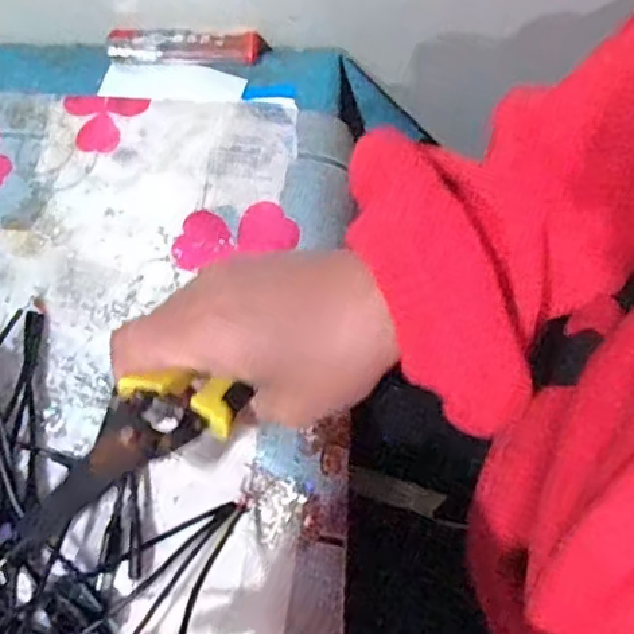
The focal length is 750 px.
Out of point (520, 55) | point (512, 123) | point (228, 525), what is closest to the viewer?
point (512, 123)

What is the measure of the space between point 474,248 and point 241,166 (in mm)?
171

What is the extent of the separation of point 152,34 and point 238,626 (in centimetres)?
30.7

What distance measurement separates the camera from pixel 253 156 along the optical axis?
40.0cm

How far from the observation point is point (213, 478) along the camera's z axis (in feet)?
1.17

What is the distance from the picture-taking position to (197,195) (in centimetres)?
39.5

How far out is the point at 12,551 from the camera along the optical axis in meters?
0.34

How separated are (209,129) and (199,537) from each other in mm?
209

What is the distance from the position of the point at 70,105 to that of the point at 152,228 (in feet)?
0.29

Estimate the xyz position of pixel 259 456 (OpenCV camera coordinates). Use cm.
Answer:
(-2.7, 6.6, 35.8)

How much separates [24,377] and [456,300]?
0.22 m

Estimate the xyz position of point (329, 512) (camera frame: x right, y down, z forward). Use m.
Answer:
(0.006, 0.092, 0.360)

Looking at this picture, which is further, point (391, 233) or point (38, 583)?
point (38, 583)

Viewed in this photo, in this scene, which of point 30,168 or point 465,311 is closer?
point 465,311

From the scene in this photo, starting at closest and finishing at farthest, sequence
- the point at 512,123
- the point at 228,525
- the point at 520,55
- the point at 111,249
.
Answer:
the point at 512,123 → the point at 228,525 → the point at 111,249 → the point at 520,55

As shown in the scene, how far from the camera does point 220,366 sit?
29.0 cm

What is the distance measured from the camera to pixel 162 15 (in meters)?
0.42

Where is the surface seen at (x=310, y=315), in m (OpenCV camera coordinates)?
(-0.003, -0.001, 0.289)

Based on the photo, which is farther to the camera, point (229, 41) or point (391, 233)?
point (229, 41)

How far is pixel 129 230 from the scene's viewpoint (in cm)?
39.0

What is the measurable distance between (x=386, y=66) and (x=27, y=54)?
20.9 cm

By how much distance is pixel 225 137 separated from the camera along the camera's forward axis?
40.1 cm

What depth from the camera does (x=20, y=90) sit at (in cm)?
41.6
